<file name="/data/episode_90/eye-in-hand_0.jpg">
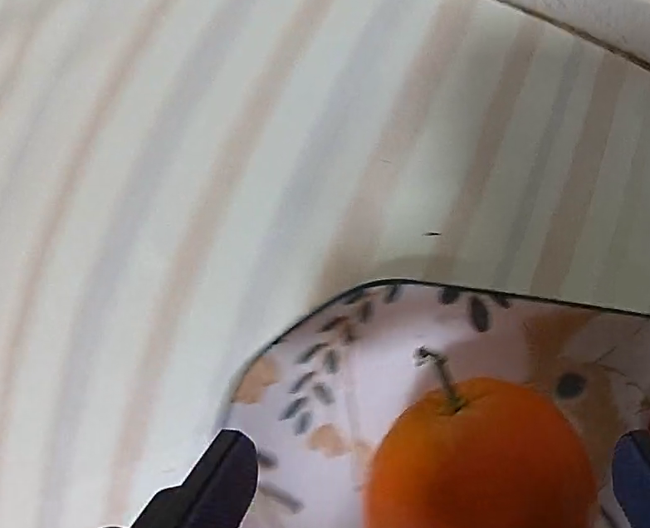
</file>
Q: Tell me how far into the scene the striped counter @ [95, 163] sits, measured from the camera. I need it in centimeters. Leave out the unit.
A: 22.8
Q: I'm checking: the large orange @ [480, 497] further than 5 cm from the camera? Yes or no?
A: Yes
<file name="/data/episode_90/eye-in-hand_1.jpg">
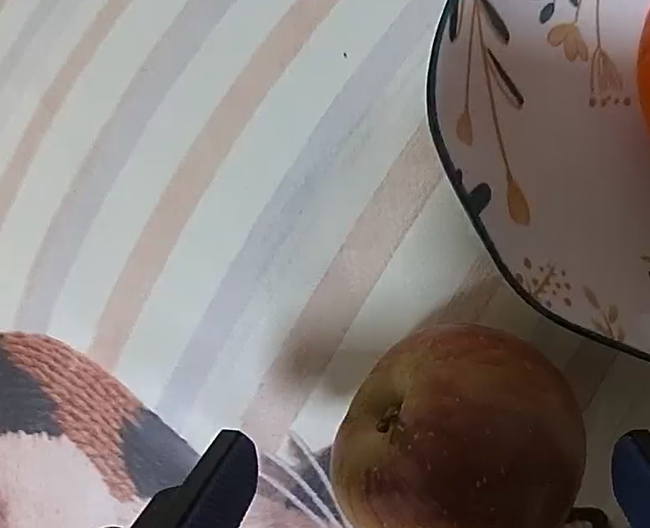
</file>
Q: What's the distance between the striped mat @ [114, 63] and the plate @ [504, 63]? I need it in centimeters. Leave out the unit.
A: 14.4
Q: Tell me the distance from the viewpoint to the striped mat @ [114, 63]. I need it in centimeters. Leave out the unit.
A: 17.8
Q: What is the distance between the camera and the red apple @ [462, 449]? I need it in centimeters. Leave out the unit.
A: 9.6
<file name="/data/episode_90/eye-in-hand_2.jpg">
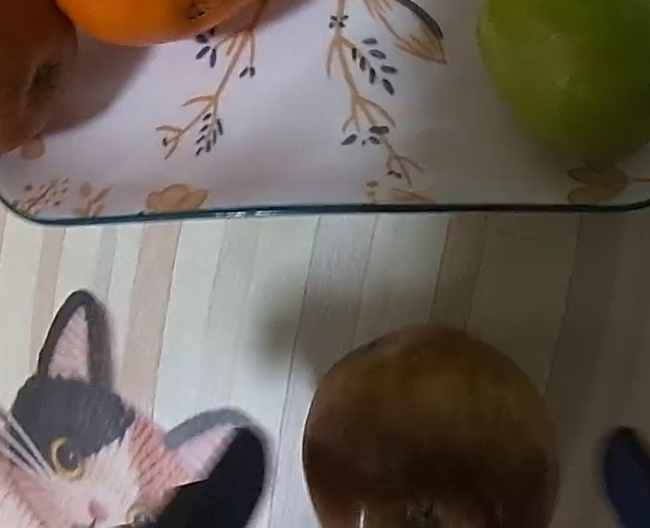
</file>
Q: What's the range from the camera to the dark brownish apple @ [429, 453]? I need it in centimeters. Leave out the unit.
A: 9.2
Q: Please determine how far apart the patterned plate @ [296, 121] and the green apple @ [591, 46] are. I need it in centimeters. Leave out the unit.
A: 8.5
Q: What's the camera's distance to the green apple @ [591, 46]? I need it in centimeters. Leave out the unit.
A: 8.9
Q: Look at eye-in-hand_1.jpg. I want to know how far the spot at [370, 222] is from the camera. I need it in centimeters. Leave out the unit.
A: 16.1
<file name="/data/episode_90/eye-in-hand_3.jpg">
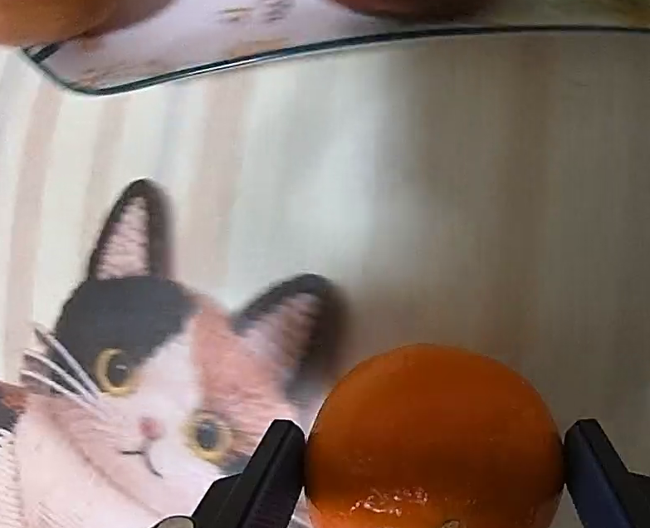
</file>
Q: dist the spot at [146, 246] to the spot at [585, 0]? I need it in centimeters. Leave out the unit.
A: 15.9
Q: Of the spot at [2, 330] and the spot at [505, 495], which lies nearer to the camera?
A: spot at [505, 495]
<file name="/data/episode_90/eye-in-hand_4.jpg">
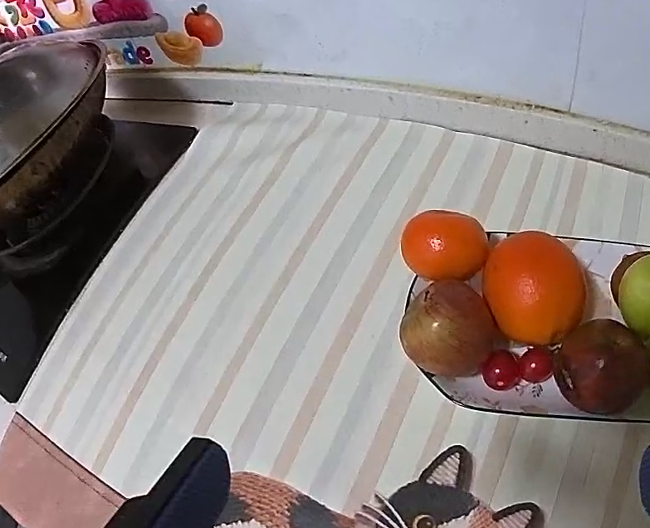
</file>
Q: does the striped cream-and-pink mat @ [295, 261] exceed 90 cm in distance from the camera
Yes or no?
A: No
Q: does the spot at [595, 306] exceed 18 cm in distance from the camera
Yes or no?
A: Yes
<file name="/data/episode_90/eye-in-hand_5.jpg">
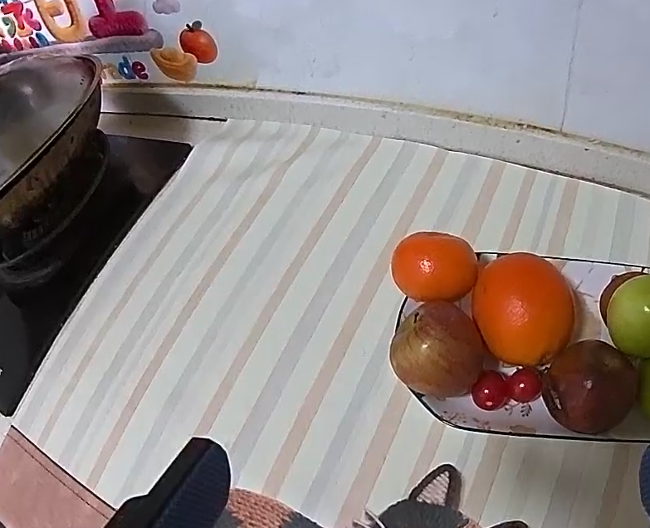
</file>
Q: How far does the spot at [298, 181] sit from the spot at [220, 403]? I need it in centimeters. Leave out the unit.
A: 25.9
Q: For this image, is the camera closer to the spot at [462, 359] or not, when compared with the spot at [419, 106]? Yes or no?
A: Yes
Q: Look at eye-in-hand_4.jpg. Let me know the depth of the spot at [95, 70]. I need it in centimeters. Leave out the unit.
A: 50.4
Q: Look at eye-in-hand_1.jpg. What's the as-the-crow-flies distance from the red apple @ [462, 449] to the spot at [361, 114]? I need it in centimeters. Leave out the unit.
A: 11.1
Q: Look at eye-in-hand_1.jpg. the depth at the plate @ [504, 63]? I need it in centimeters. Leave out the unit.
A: 14.2
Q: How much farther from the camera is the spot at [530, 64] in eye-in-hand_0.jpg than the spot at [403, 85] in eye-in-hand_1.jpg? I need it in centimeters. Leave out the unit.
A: 5.2
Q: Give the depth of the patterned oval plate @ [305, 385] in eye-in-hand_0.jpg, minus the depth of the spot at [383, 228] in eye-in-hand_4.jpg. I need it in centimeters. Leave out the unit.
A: -28.7
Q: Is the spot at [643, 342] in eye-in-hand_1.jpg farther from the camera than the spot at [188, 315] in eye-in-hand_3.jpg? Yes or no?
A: No
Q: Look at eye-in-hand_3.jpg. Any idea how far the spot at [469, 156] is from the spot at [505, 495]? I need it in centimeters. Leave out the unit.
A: 9.7
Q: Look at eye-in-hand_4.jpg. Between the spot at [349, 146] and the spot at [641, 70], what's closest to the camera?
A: spot at [641, 70]
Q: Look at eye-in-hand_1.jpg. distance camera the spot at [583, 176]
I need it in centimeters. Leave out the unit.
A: 14.3
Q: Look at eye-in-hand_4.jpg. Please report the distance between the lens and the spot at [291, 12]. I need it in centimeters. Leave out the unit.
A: 51.9
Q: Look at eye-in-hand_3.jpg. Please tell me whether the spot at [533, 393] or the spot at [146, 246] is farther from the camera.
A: spot at [146, 246]
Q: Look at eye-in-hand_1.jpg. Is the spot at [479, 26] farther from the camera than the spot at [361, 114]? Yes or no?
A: No
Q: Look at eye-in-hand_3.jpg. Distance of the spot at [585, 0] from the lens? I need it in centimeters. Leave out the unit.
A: 12.3
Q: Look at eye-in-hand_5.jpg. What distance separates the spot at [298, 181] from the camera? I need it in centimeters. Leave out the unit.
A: 56.1
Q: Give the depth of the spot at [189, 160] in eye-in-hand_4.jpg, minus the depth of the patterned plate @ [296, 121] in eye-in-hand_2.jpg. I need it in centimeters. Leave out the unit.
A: 46.3
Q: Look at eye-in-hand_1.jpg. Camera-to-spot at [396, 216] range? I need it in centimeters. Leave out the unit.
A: 16.0
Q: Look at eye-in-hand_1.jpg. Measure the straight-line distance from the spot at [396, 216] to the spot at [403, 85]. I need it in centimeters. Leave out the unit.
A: 4.4
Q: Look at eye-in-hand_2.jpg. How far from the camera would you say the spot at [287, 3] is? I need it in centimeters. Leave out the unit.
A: 15.0
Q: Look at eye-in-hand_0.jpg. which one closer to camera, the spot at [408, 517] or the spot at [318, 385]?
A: spot at [408, 517]
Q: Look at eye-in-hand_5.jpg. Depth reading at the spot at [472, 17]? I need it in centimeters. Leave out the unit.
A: 41.5
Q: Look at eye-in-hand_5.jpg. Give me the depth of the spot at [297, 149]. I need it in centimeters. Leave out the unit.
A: 59.6
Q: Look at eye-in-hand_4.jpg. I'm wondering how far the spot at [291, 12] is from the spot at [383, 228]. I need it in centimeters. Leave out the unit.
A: 26.8
